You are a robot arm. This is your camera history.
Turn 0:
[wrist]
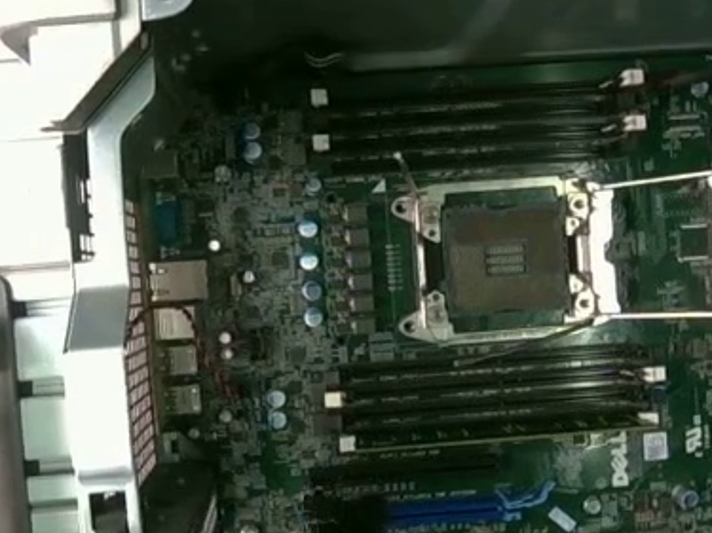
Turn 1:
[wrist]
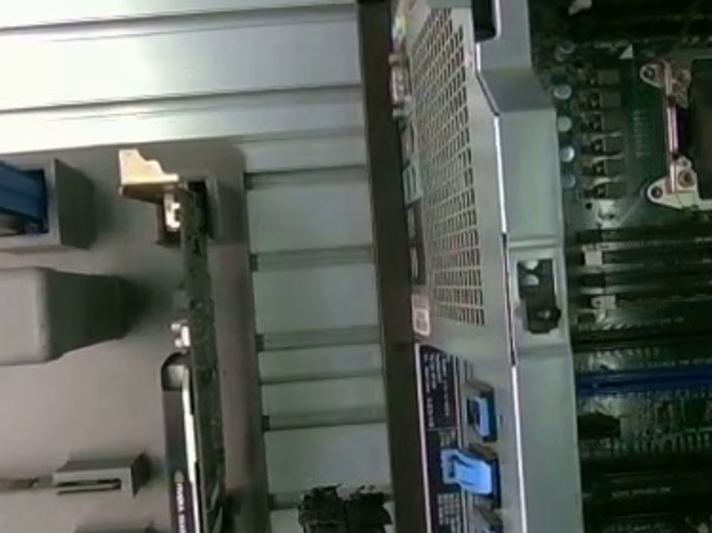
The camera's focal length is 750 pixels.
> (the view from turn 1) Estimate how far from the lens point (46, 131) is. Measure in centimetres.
Somewhere near 35.7 centimeters.
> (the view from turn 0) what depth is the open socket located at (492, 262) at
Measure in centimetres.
Roughly 35.5 centimeters.
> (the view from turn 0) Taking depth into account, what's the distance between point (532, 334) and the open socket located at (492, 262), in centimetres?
I'd say 3.9 centimeters.
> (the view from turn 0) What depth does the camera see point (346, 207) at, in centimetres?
Somewhere near 34.5 centimeters.
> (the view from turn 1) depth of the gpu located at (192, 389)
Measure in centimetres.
Somewhere near 28.0 centimeters.
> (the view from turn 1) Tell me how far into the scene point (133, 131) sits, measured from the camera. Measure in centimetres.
Depth: 36.0 centimeters.
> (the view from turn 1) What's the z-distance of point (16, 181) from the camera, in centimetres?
Roughly 28.5 centimeters.
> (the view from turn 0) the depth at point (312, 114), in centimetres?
Somewhere near 34.0 centimeters.
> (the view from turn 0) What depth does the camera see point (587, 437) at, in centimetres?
35.9 centimeters.
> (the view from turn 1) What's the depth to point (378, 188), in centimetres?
Its depth is about 35.3 centimeters.
